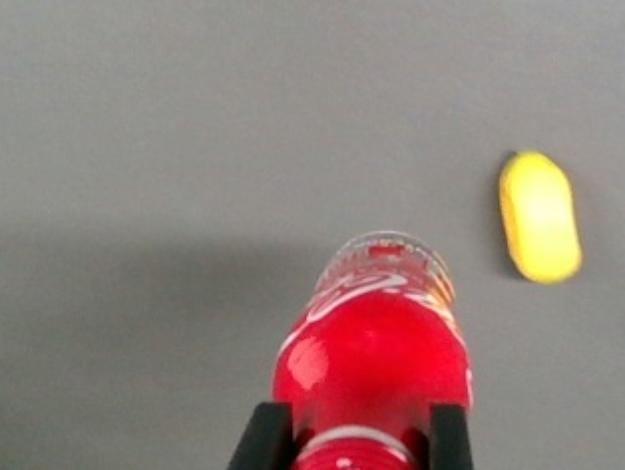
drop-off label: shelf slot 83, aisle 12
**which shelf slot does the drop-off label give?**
The label gives shelf slot 83.

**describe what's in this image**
A gripper with black fingers holds a red bottle with white lettering over a plain grey surface, with a smooth yellow oblong object lying to the right.

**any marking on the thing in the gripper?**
Yes, it has white script-style lettering on a red background.

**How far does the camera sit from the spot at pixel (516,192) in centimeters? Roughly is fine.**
It's 47cm away.

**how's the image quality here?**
It's a bit soft and grainy, with a bright washed-out patch on the yellow object.

